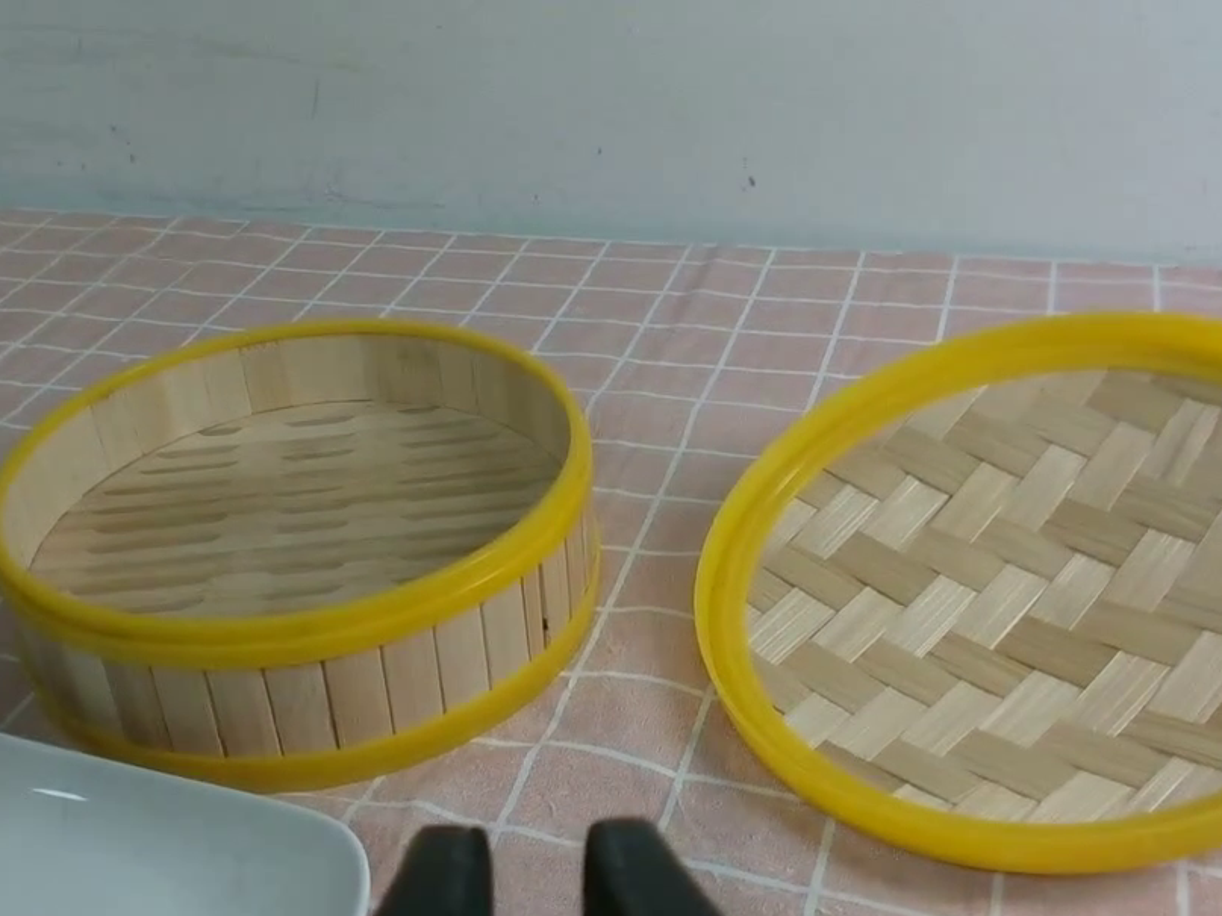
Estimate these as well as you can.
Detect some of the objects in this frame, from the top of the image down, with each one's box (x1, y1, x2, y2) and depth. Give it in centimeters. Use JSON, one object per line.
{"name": "pink square", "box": [757, 268, 854, 303], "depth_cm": 73.0}
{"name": "pink square", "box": [854, 271, 952, 307], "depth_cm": 70.6}
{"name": "pink square", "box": [745, 300, 843, 336], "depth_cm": 70.2}
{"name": "pink square", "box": [839, 304, 942, 344], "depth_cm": 68.3}
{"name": "pink square", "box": [607, 362, 715, 400], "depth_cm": 66.2}
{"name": "pink square", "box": [687, 403, 800, 456], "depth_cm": 61.6}
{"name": "pink square", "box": [583, 612, 707, 690], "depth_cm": 49.3}
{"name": "pink square", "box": [551, 677, 701, 769], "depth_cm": 46.3}
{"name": "pink square", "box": [509, 745, 671, 840], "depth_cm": 44.0}
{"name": "pink square", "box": [665, 781, 824, 886], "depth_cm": 41.7}

